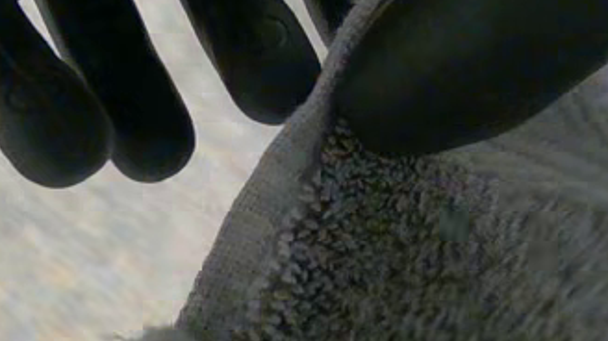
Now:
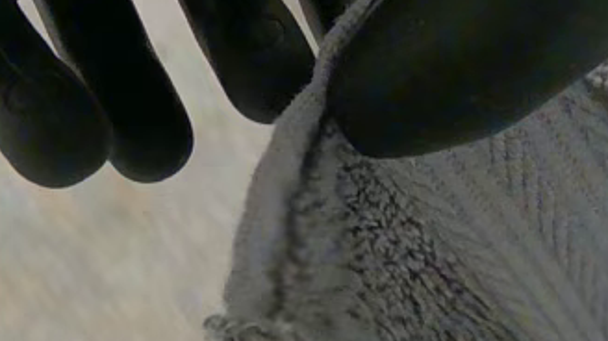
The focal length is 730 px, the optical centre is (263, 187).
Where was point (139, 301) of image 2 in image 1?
out of view
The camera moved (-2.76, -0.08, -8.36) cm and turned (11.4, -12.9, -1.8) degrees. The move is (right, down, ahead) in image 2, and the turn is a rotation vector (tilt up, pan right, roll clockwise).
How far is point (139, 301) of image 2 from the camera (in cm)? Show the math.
Match in image 1: out of view, so can't triangulate
Depth ≈ 65.9 cm
